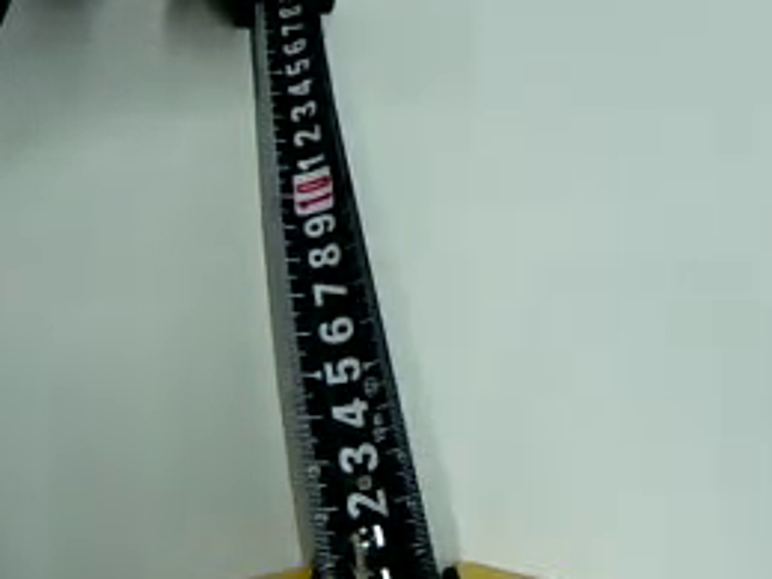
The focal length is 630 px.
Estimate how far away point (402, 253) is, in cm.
16.4
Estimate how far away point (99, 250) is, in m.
0.17
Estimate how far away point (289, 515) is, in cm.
13.3
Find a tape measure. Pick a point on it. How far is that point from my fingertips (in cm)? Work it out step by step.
Where the fingertips would meet: pixel (411, 559), depth ≈ 12.5 cm
Tape measure: pixel (351, 458), depth ≈ 12.7 cm
Forward = object depth - fingertip depth = 12.7 - 12.5 = 0.2 cm
Right of the fingertips ≈ -1.3 cm
Down from the fingertips ≈ -2.3 cm
Straight-line distance = √(forward² + right² + down²) = √(0.2² + (-1.3)² + (-2.3)²) = 2.6 cm
